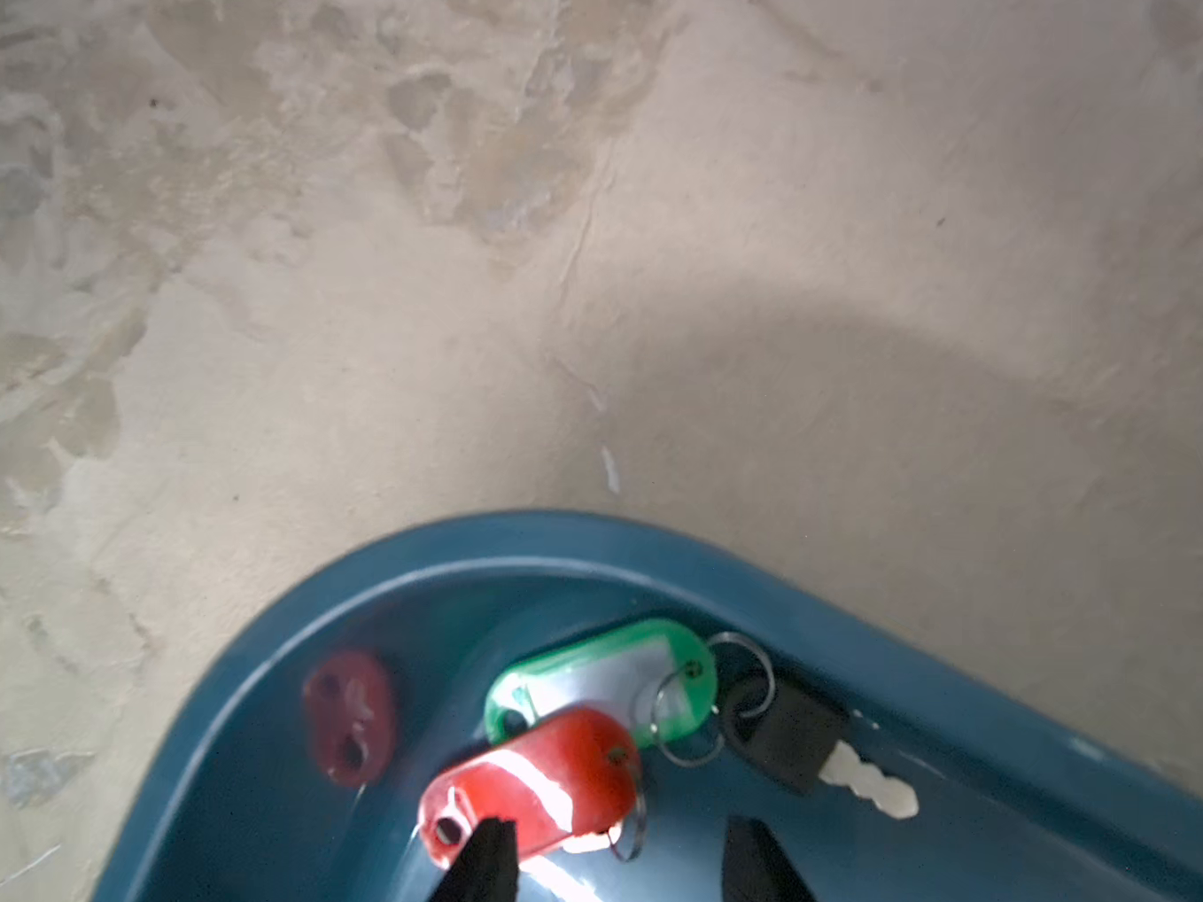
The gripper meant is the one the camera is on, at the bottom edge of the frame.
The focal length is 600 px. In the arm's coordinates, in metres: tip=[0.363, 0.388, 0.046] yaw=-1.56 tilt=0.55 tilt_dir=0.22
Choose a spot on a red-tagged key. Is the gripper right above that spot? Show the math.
Red-tagged key: pixel (533, 794)
Going straight down, the gripper lands at: (636, 806)
Gap right in the image ≈ -0.020 m
Gap up in the image ≈ 0.002 m
Image right, in the arm's axes = (cos(yaw), sin(yaw)) = (cos(-1.56), sin(-1.56)) = (0.011, -1.000)
Image up, in the arm's axes = (-sin(yaw), cos(yaw)) = (1.000, 0.011)
Move = gap right × image right + gap up × image up = -0.020 × (0.011, -1.000) + 0.002 × (1.000, 0.011) = (0.002, 0.020) m
New position = tip + move = (0.363, 0.388) + (0.002, 0.020) = (0.365, 0.408) m
Length of the move = √(0.002² + 0.020²) = 0.02010 m
Lined up (within 0.02 m)? 0.02010 ≥ 0.02, so no
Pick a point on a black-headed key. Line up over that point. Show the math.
Black-headed key: pixel (793, 733)
Going straight down, the gripper lands at: (636, 806)
Gap right in the image ≈ 0.030 m
Gap up in the image ≈ 0.015 m
Image right, in the arm's axes = (cos(yaw), sin(yaw)) = (cos(-1.56), sin(-1.56)) = (0.011, -1.000)
Image up, in the arm's axes = (-sin(yaw), cos(yaw)) = (1.000, 0.011)
Move = gap right × image right + gap up × image up = 0.030 × (0.011, -1.000) + 0.015 × (1.000, 0.011) = (0.015, -0.030) m
New position = tip + move = (0.363, 0.388) + (0.015, -0.030) = (0.378, 0.358) m
Length of the move = √(0.015² + (-0.030)²) = 0.034 m
Already lined up (within 0.02 m)? 0.034 ≥ 0.02, so no
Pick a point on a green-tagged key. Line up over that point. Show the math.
Green-tagged key: pixel (598, 679)
Going straight down, the gripper lands at: (636, 806)
Gap right in the image ≈ -0.008 m
Gap up in the image ≈ 0.023 m
Image right, in the arm's axes = (cos(yaw), sin(yaw)) = (cos(-1.56), sin(-1.56)) = (0.011, -1.000)
Image up, in the arm's axes = (-sin(yaw), cos(yaw)) = (1.000, 0.011)
Move = gap right × image right + gap up × image up = -0.008 × (0.011, -1.000) + 0.023 × (1.000, 0.011) = (0.023, 0.008) m
New position = tip + move = (0.363, 0.388) + (0.023, 0.008) = (0.386, 0.396) m
Length of the move = √(0.023² + 0.008²) = 0.024 m
Already lined up (within 0.02 m)? 0.024 ≥ 0.02, so no
